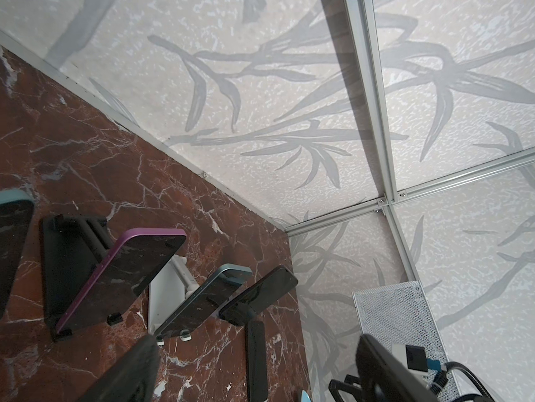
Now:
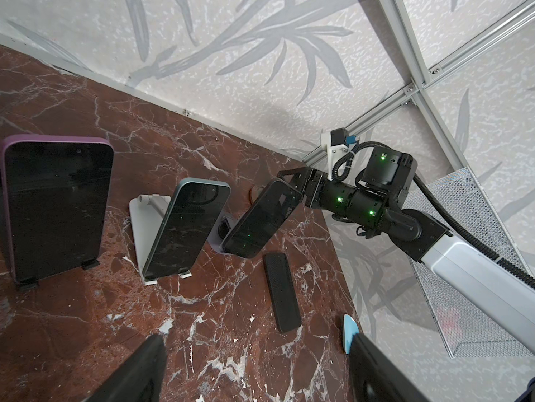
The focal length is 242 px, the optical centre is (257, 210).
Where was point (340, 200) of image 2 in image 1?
moved
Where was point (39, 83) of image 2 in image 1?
[102, 136]
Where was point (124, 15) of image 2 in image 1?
[187, 100]
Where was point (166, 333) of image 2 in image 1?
[158, 396]
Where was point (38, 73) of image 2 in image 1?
[102, 126]
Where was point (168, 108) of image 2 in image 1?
[192, 170]
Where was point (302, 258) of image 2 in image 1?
[275, 327]
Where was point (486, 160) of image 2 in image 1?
[431, 275]
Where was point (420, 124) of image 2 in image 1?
[386, 230]
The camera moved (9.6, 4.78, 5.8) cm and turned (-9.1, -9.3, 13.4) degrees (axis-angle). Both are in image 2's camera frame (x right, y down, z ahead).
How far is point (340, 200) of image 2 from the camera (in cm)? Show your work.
Match in image 1: it moved, so can't triangulate
Depth: about 43.3 cm
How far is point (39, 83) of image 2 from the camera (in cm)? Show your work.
Match in image 1: (102, 136)
Lens distortion: small, but non-square pixels can throw off triangulation
Depth: about 33.0 cm
